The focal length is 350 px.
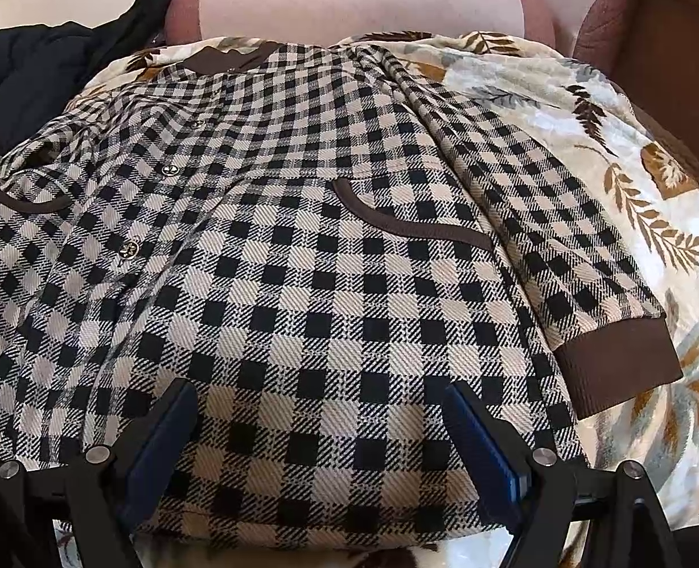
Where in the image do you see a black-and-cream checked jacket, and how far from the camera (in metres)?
(279, 258), 0.187 metres

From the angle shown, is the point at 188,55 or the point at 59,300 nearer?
the point at 59,300

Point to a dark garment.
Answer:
(35, 71)

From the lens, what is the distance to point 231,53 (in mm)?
471

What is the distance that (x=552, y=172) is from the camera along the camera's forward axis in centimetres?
25.5

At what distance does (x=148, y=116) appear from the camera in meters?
0.280

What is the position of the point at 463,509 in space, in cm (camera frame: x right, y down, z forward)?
(5.0, 9.3, 11.8)

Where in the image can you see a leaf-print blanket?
[667, 191]

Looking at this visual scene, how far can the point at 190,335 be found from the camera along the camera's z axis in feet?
0.508

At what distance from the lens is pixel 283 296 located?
0.564 ft

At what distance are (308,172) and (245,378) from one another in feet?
0.522

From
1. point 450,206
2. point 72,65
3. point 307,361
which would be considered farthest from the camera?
point 72,65

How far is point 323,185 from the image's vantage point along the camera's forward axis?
23.1 cm

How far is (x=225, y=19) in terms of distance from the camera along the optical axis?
0.484 metres

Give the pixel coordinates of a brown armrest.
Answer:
(667, 36)

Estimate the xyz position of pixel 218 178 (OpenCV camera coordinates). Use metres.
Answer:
(-0.103, -0.084, 0.256)

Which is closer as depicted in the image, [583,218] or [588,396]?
[588,396]

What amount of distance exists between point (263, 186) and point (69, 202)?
6.68 inches

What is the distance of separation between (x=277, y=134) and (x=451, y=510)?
1.029ft

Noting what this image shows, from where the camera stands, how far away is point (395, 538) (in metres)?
0.113

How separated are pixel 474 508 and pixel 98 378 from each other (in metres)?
0.186
